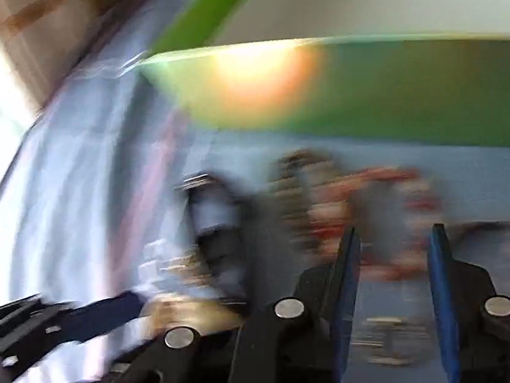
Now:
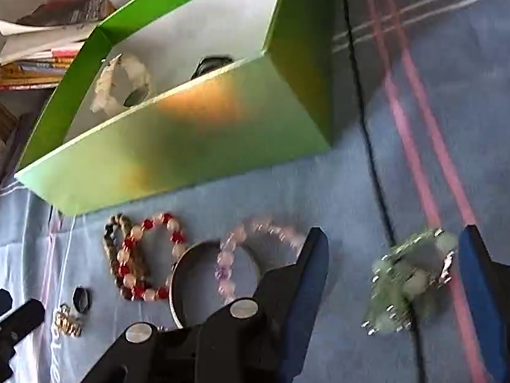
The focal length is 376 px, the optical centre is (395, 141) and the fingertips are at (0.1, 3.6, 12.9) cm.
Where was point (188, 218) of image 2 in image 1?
[432, 182]
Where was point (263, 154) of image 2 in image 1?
out of view
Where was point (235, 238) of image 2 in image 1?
out of view
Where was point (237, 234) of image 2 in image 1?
out of view
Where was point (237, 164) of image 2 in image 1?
[497, 136]
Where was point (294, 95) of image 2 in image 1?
out of view
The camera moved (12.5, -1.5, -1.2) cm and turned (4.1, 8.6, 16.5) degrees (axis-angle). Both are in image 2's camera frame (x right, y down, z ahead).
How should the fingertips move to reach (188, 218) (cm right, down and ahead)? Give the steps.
Same point in image 1: (432, 182)
Lens distortion: too large to triangulate
Depth ≈ 20.4 cm
Right of the camera ≈ -12.9 cm
Down from the camera ≈ 4.7 cm
Offset = (right, down, depth) − fingertips = (-12.9, 4.7, 20.4) − (0.1, 3.6, 12.9) = (-13.0, 1.1, 7.5) cm
If I closed now, would that point be between the fingertips? no
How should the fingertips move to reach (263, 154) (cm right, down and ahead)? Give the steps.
Same point in image 1: out of view, so can't triangulate
Depth ≈ 19.8 cm
Right of the camera ≈ -7.3 cm
Down from the camera ≈ 0.7 cm
Offset = (right, down, depth) − fingertips = (-7.3, 0.7, 19.8) − (0.1, 3.6, 12.9) = (-7.4, -2.9, 6.9) cm
If I closed now, would that point be between the fingertips? no
